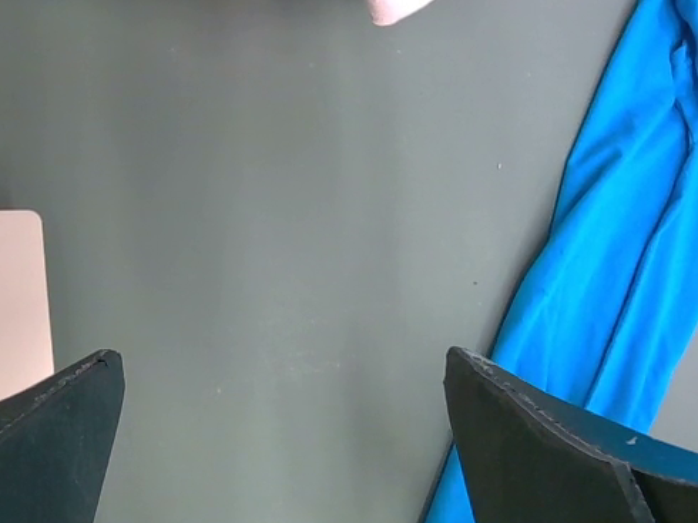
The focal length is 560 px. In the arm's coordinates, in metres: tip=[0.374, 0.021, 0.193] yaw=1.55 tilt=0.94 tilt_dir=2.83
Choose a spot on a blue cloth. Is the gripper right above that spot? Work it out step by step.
Blue cloth: pixel (610, 301)
Going straight down, the gripper lands at: (171, 331)
Error right in the picture ~ 0.337 m
Error up in the picture ~ 0.015 m
Picture right, in the arm's axes = (cos(yaw), sin(yaw)) = (cos(1.55), sin(1.55)) = (0.021, 1.000)
Picture up, in the arm's axes = (-sin(yaw), cos(yaw)) = (-1.000, 0.021)
Move = error right * picture right + error up * picture up = 0.337 * (0.021, 1.000) + 0.015 * (-1.000, 0.021) = (-0.008, 0.337) m
Goal = tip + move = (0.374, 0.021) + (-0.008, 0.337) = (0.366, 0.358) m
Length of the move = sqrt((-0.008)**2 + 0.337**2) = 0.337 m
Lined up (within 0.02 m)? 0.337 >= 0.02, so no
